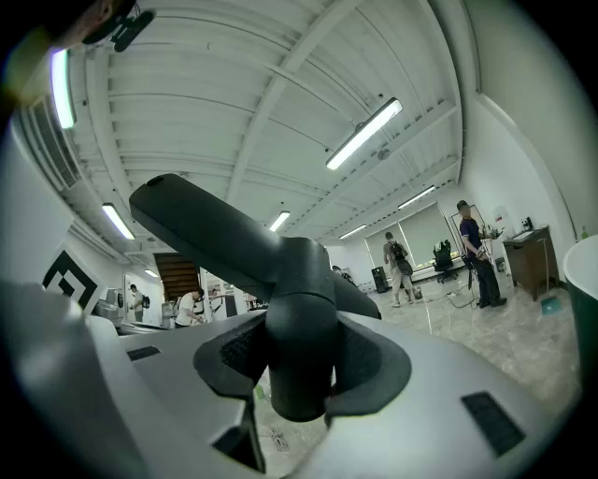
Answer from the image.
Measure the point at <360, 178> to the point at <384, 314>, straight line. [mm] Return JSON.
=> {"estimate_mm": 2964}
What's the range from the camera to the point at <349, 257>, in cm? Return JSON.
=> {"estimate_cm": 634.3}
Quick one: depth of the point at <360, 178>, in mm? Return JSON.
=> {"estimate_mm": 2343}
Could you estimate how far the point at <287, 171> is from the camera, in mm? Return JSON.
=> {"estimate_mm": 2131}
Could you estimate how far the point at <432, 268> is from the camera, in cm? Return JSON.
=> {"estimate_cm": 405.6}
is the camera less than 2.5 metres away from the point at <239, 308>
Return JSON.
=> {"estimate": false}
